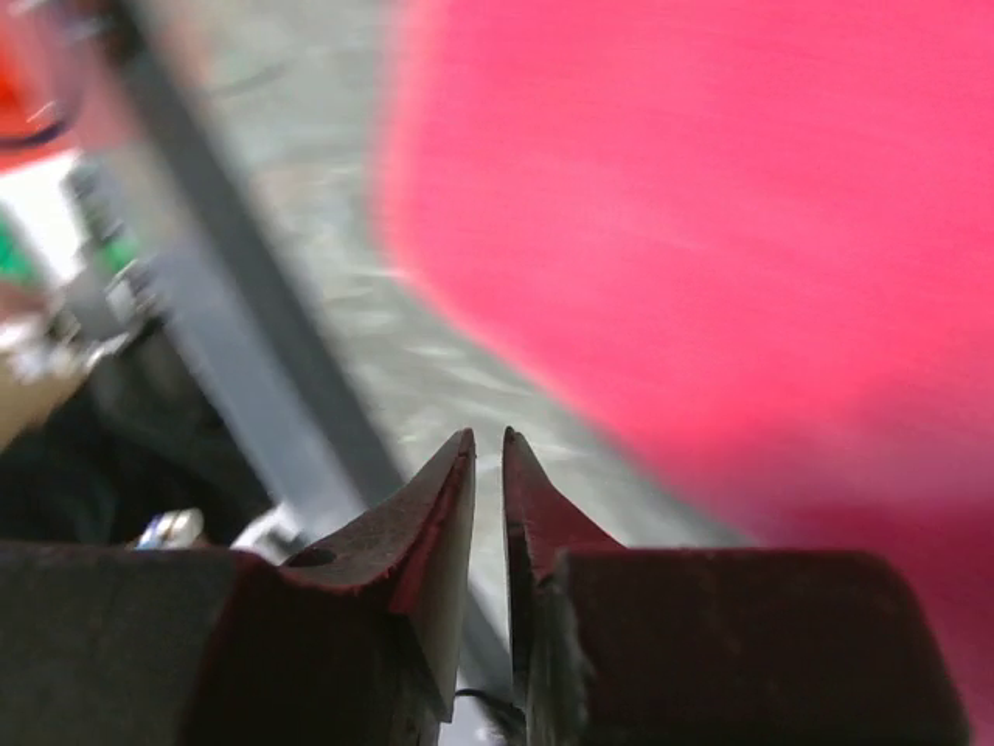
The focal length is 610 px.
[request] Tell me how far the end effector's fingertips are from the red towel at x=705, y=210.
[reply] Approximately 0.076 meters
